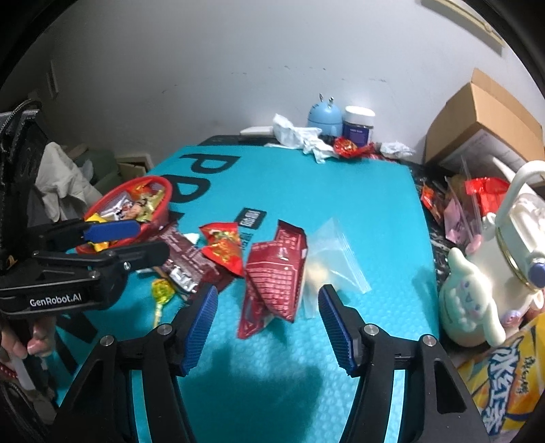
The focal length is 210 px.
**Question:** Which sits closer to the camera, the dark red bag at (275,279) or the dark brown snack pack at (191,259), in this frame?
**Answer:** The dark red bag is in front.

**Question:** Which sits in front relative to the camera, the point at (338,343) or the small red-orange packet at (223,250)?
**Answer:** The point at (338,343) is closest.

**Question:** What's the z-distance of the point at (224,196) from the camera? Answer in cm.
**Answer:** It's roughly 33.9 cm from the lens.

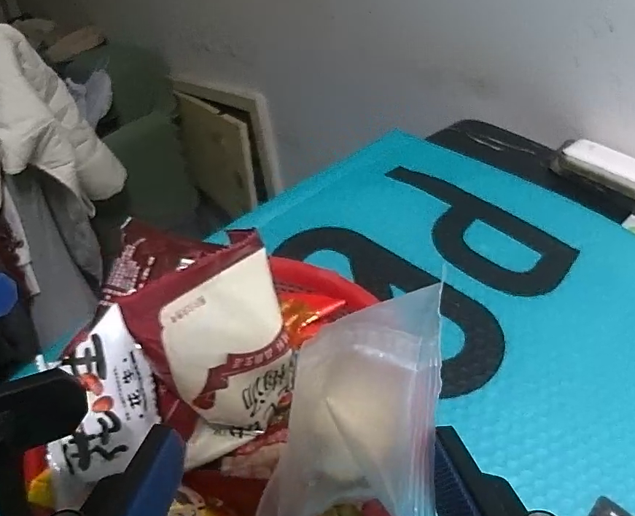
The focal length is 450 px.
**Question:** Which sits closer to the camera, the pale snack at (364,399) or the red basket at (334,283), in this frame?
**Answer:** The pale snack is in front.

**Question:** Which sits in front relative to the camera, the point at (68,412) or the point at (154,16)?
**Answer:** The point at (68,412) is closest.

**Question:** What's the z-distance of the point at (526,264) from the camera? Answer in cm.
**Answer:** It's roughly 29.0 cm from the lens.

